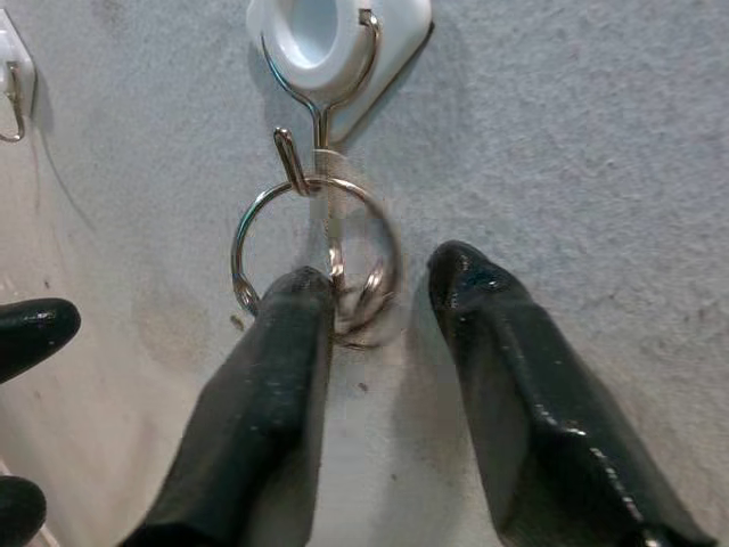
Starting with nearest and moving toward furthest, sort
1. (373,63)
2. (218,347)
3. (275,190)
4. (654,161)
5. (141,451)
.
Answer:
(654,161)
(373,63)
(275,190)
(218,347)
(141,451)

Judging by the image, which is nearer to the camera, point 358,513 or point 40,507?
point 40,507

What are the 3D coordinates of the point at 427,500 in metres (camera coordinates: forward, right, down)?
(0.137, 0.019, 0.071)

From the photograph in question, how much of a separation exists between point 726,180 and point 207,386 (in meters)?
0.085

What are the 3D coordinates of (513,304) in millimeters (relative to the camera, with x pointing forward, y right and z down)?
(89, 29, 8)

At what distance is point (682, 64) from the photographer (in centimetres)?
7.0

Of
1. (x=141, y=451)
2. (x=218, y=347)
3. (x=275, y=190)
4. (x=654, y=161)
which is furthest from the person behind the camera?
(x=141, y=451)

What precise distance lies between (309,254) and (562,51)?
81mm

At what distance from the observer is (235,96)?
13.3 centimetres

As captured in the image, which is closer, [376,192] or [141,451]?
[376,192]

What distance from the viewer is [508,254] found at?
0.096 meters

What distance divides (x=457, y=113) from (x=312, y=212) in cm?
5.0

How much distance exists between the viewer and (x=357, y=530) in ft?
0.548

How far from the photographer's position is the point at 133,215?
0.649 ft

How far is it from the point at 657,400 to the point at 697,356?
0.039 ft

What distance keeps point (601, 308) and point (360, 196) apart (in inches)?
2.37

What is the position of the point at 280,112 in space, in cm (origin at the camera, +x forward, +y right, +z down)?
(12.3, -2.3, -4.1)

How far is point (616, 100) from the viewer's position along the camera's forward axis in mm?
77

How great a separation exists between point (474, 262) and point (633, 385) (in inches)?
1.53

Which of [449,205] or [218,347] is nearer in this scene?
[449,205]

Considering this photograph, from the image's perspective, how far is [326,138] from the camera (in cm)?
11.4

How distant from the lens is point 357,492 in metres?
0.159

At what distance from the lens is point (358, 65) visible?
9.8 centimetres
